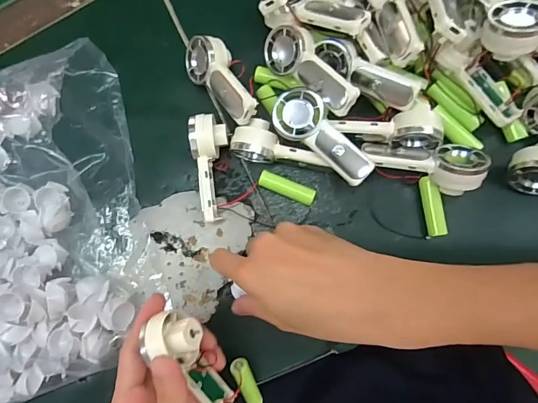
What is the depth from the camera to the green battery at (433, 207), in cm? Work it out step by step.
Opposite edges: (426, 176), (438, 237)
Real size parallel to the image plane ≈ 5.1 cm
Size in pixels = √((438 − 426)² + (237 − 176)²) = 62 px
Focal length ≈ 400 px
Depth = focal length × real size ÷ size in pixels = 400 × 5.1 ÷ 62 = 32.9 cm
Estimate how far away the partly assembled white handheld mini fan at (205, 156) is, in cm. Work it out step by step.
Opposite edges: (196, 114), (214, 222)
Real size parallel to the image plane ≈ 9.4 cm
Size in pixels = √((214 − 196)² + (222 − 114)²) = 109 px
Depth = focal length × real size ÷ size in pixels = 400 × 9.4 ÷ 109 = 34.5 cm
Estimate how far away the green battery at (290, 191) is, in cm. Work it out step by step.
Opposite edges: (259, 177), (315, 200)
Real size parallel to the image plane ≈ 5.3 cm
Size in pixels = √((315 − 259)² + (200 − 177)²) = 61 px
Depth = focal length × real size ÷ size in pixels = 400 × 5.3 ÷ 61 = 34.8 cm
